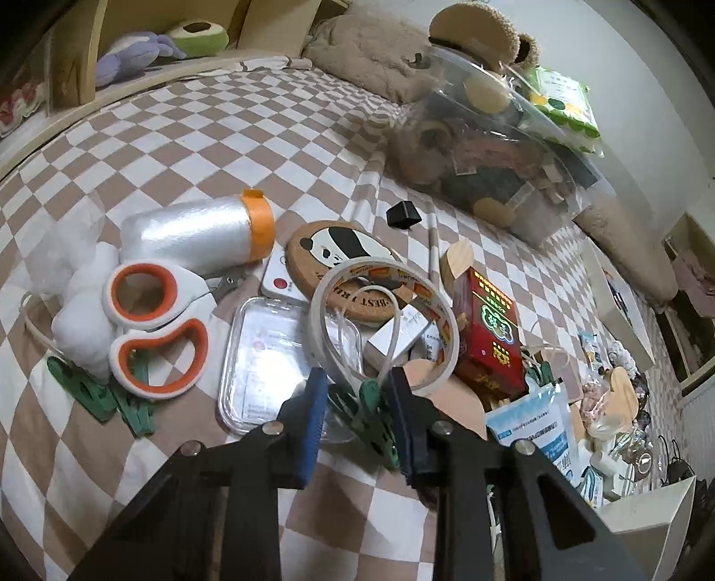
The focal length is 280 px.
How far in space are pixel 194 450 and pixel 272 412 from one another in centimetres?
5.7

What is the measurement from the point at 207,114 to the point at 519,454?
421mm

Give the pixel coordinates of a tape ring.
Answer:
(321, 312)

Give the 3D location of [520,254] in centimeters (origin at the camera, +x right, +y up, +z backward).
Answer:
(25.8, 8.1, -36.7)

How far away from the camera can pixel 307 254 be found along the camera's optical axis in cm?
17.7

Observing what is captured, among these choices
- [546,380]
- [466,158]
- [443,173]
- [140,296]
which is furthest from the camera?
[443,173]

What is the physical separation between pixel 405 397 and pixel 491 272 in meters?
0.261

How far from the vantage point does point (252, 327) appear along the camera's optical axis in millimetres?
139

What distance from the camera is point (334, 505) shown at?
10.6cm

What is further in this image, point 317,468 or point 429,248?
point 429,248

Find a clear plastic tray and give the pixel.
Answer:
(264,353)

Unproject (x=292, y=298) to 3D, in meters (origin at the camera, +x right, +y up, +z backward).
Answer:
(-0.036, 0.005, -0.158)

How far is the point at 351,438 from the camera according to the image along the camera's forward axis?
130 millimetres

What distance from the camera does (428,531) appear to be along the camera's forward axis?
4.43 inches

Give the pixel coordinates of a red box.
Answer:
[489, 331]

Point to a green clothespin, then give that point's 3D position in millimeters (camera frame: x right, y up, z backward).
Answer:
[373, 401], at (8, -41, -114)

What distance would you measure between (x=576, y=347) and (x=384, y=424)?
33.8 centimetres

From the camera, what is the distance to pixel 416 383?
13.7 cm

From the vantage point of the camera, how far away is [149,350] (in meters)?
0.107

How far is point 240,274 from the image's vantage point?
0.155 meters

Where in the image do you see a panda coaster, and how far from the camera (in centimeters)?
[343, 251], 19.5 centimeters

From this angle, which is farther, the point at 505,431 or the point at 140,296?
the point at 505,431

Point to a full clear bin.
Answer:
[491, 146]
